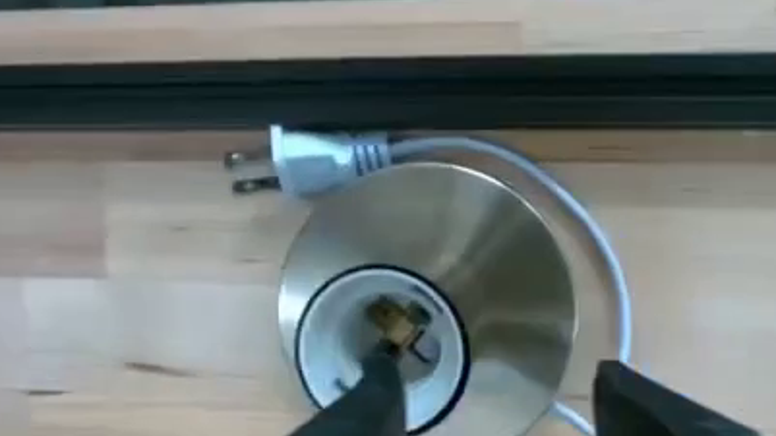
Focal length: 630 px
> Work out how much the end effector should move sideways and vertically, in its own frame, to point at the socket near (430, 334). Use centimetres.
Move 1.5cm to the left and 3.5cm down.
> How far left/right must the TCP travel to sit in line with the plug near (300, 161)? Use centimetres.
It's 5.7cm to the left.
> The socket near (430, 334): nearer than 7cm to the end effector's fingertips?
No
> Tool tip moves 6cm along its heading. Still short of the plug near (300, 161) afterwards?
Yes
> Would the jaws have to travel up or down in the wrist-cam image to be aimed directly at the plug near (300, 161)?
Needs to go up.
